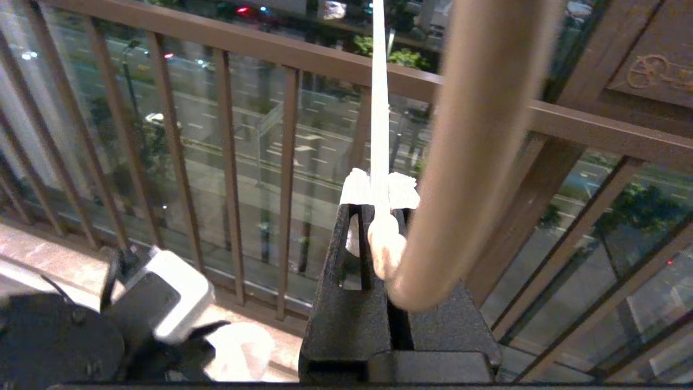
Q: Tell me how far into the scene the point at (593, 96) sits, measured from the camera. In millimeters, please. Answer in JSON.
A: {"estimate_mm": 464}
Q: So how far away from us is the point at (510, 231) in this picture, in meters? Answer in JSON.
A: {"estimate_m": 0.621}
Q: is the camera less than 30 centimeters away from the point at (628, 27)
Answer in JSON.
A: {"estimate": false}
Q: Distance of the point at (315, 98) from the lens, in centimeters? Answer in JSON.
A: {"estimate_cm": 60.0}
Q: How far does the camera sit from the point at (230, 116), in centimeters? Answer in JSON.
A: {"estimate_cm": 67.8}
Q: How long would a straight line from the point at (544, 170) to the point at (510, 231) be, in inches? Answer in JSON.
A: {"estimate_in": 5.2}
